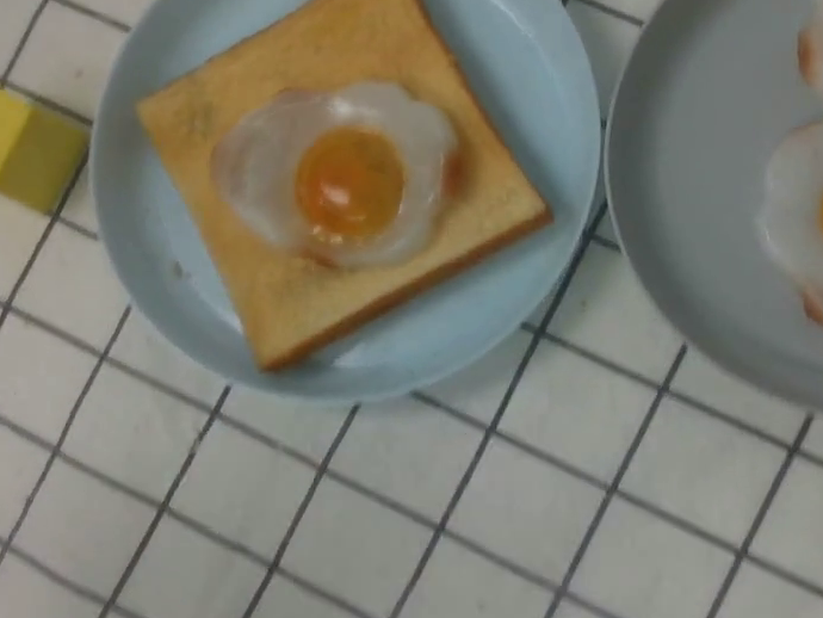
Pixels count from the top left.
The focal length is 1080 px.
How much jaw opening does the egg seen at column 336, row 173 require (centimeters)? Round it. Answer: 8
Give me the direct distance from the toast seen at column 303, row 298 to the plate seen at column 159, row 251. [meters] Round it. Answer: 0.07
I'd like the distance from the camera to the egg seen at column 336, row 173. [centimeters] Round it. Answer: 37
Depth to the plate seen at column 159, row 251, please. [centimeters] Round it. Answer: 41
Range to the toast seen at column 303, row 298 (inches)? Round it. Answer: 15
